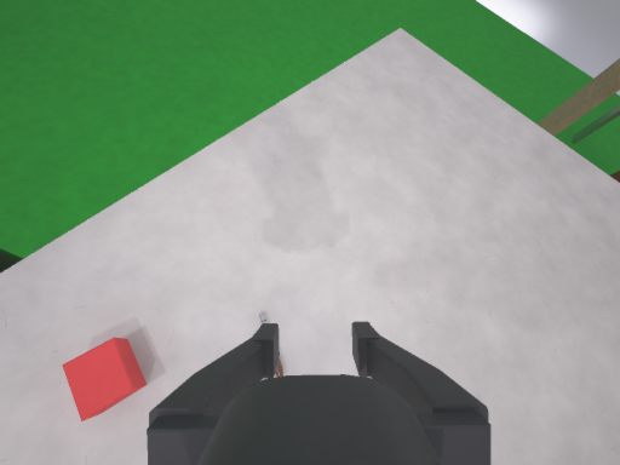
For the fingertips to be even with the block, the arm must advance 7.6 cm.
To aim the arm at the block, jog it 18.6 cm left and 6.8 cm down.
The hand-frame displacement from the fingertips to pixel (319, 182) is 0.8 cm right, 13.4 cm up and 26.6 cm forward.
